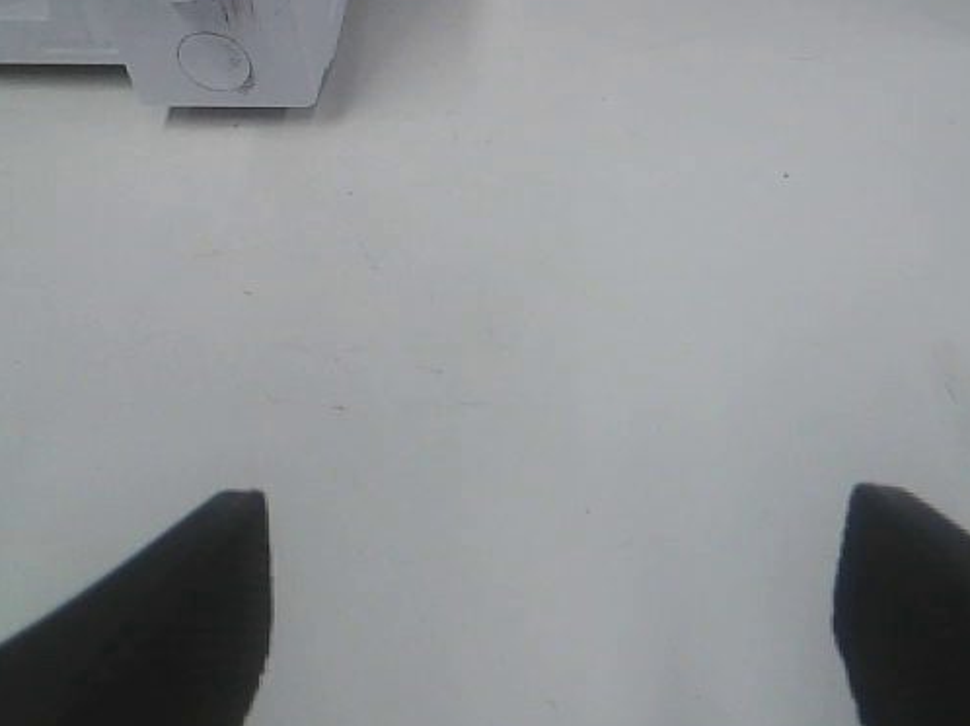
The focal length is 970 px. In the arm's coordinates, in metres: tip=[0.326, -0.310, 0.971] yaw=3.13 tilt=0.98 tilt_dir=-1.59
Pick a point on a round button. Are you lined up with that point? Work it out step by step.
Round button: at (215, 61)
Going straight down, the gripper lands: below the image
Gap right in the image ≈ -0.158 m
Gap up in the image ≈ 0.341 m
Image right, in the arm's axes = (cos(yaw), sin(yaw)) = (cos(3.13), sin(3.13)) = (-1.000, 0.012)
Image up, in the arm's axes = (-sin(yaw), cos(yaw)) = (-0.012, -1.000)
Move = gap right · image right + gap up · image up = -0.158 · (-1.000, 0.012) + 0.341 · (-0.012, -1.000) = (0.154, -0.343) m
Goal = tip + move = (0.326, -0.310) + (0.154, -0.343) = (0.480, -0.653) m
Length of the move = √(0.154² + (-0.343)²) = 0.376 m
Lined up (within 0.02 m)? 0.376 ≥ 0.02, so no
